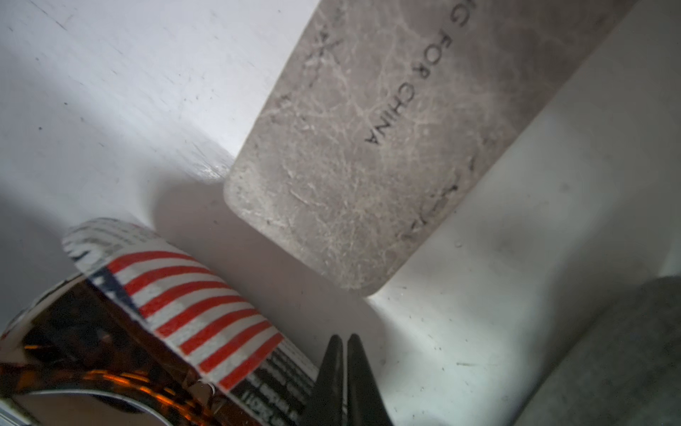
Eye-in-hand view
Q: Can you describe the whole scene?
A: A pale, slightly speckled surface holds a flat taupe item with a creased, veined look and dark lettering. At the lower left is a shiny amber object with a red-and-white striped label, and a rounded grey shape sits at the lower right. Dark gripper tips poke in from the bottom edge.
Q: Let me check the distance from the spot at (x=157, y=229) to the printed case at (x=192, y=305). Report lengths in m.
A: 0.057
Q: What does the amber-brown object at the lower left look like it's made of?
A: Clear amber plastic or glass
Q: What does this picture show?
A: A flat grey-brown item with printed lettering lies on a white surface, near an amber container with a striped label and a rounded grey object.
Q: Camera distance of the printed case at (x=192, y=305) in m?
A: 0.084
Q: What's farther from the viewpoint: the spot at (x=520, y=96) or the spot at (x=485, y=187)?
A: spot at (x=485, y=187)
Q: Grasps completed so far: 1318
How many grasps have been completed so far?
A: So far, 1318 grasps have been completed.
Q: If I'm looking through this camera, how far away is the spot at (x=170, y=28) in m?
A: 0.093
